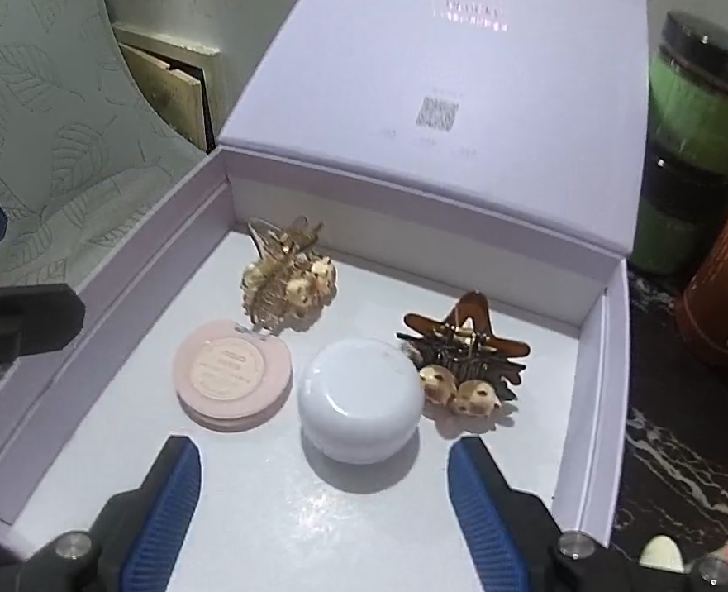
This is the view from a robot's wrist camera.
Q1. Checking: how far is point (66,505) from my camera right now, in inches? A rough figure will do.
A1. 7 inches.

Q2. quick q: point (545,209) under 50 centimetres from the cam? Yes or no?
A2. Yes.

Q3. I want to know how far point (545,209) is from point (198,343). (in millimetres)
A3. 177 millimetres.

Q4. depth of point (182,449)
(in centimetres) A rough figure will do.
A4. 11 centimetres.

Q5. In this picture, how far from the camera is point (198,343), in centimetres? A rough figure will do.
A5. 23 centimetres.

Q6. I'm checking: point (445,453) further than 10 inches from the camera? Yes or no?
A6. No.

